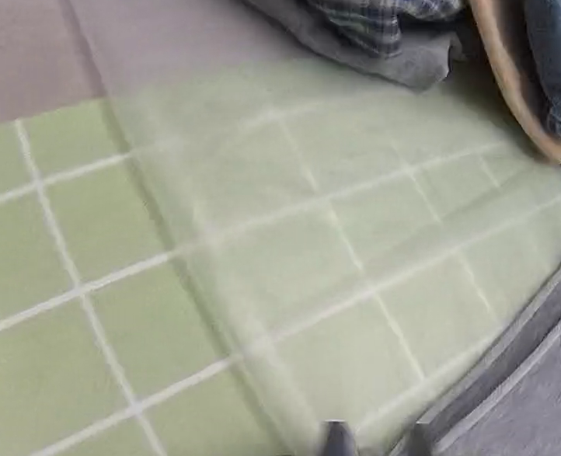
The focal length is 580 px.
- Distance from camera to the surface at (209, 84): does it exceed 40 centimeters? Write 1 for yes and 0 for no.
- 0
- Between the surface at (339, 157) and the surface at (209, 84), how far is it?
- 5.8 centimeters
- What is the depth value of the surface at (339, 157)?
- 22.3 centimeters
